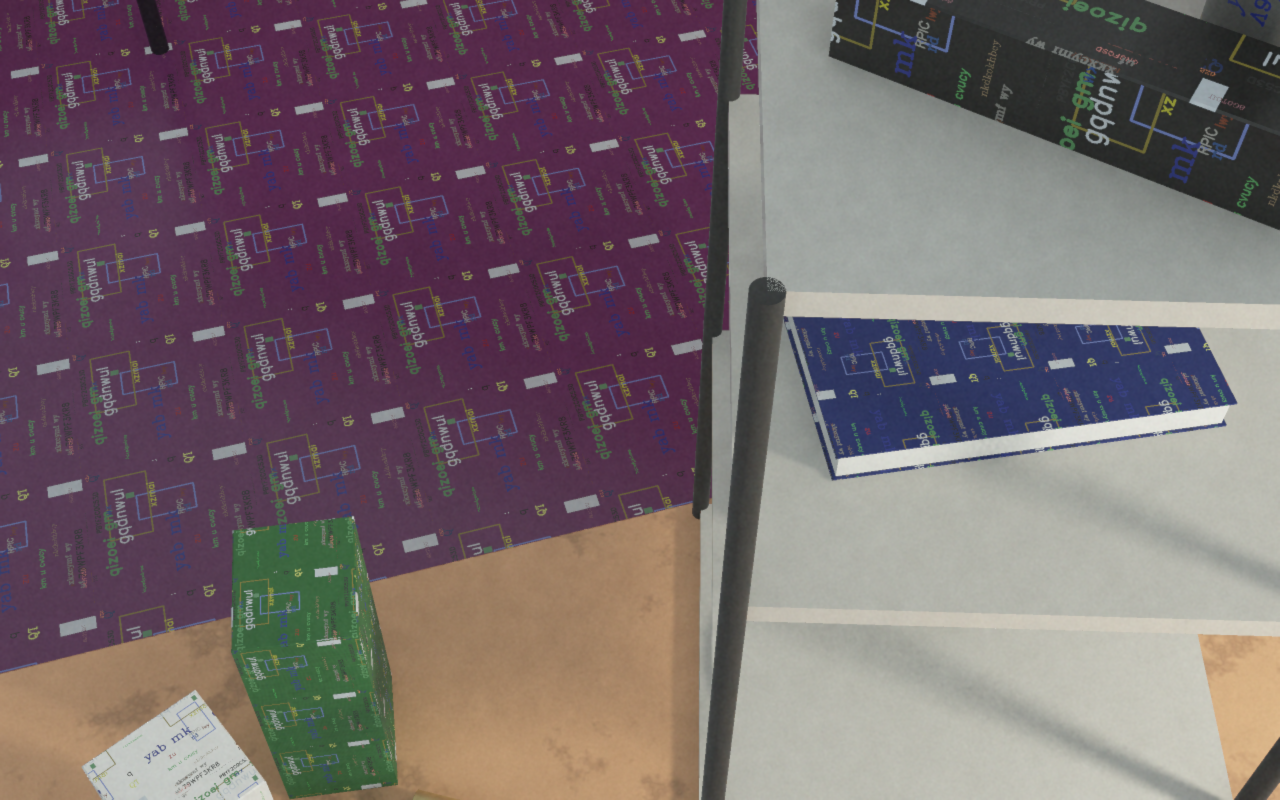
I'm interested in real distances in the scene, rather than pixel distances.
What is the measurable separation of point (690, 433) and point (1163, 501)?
1370 millimetres

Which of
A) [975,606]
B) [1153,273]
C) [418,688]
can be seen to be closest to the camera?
[1153,273]

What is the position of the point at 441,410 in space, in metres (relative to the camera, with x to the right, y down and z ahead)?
(-0.258, 0.014, 2.065)

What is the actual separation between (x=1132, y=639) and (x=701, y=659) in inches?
12.23

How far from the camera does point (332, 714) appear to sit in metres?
0.94

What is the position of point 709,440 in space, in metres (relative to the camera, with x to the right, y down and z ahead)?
(0.047, 0.028, 1.080)

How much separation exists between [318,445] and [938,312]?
5.275 ft

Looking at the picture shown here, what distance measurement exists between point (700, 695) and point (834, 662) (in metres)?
0.22

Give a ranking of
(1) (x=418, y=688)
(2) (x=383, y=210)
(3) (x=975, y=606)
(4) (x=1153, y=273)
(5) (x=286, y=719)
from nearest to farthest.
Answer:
(4) (x=1153, y=273) → (3) (x=975, y=606) → (5) (x=286, y=719) → (1) (x=418, y=688) → (2) (x=383, y=210)

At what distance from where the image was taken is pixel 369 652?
92.8cm

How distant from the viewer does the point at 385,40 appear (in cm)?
251.8

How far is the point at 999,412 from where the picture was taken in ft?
2.27

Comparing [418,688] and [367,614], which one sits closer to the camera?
[367,614]

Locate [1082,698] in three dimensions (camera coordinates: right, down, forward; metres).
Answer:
(0.235, 0.158, 0.842)

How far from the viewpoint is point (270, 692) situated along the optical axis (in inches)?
35.74

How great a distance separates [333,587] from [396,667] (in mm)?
202

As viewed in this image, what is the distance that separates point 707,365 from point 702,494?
0.14 metres

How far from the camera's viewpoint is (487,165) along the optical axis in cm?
234.6

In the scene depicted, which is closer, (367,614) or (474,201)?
(367,614)

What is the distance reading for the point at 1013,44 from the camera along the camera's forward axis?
52.1 centimetres

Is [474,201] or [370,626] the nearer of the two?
[370,626]

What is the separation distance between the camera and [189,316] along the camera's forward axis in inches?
85.05

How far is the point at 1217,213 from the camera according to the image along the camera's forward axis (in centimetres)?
52.2
